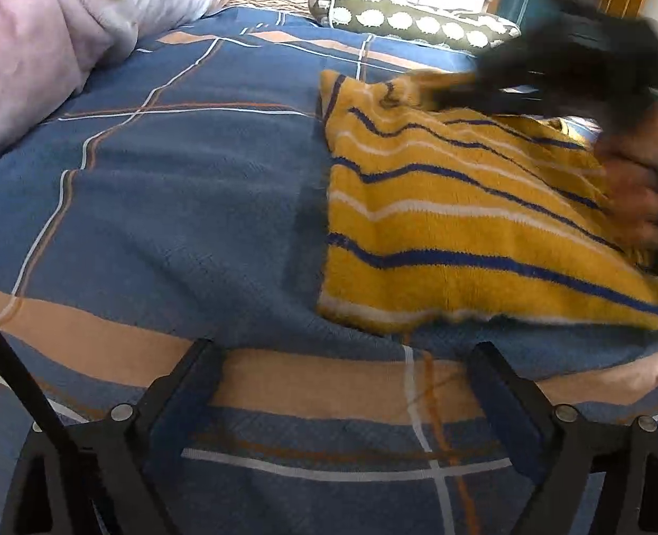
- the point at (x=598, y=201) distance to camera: 6.4 in
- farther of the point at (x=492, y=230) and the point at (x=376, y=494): the point at (x=492, y=230)
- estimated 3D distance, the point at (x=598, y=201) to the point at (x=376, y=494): 8.6 in
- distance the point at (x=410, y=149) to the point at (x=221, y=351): 4.9 in
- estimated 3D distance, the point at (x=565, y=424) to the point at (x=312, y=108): 10.6 in
